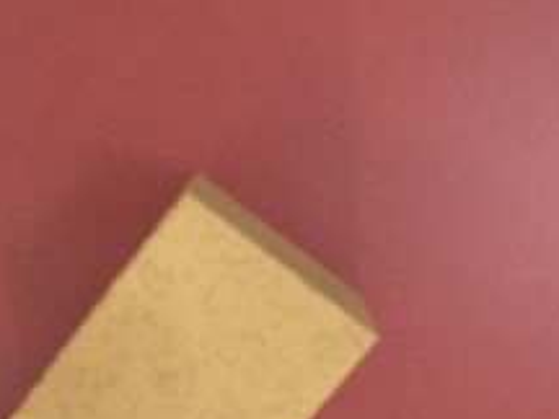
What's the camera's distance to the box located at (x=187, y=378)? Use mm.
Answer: 244 millimetres.
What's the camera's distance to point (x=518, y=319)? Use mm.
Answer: 290 millimetres.
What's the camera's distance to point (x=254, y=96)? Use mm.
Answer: 277 millimetres.
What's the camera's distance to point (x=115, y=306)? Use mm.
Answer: 241 millimetres.
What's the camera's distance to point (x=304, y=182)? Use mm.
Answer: 282 millimetres.
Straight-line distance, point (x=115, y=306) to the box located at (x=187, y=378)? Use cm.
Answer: 2.8 centimetres.
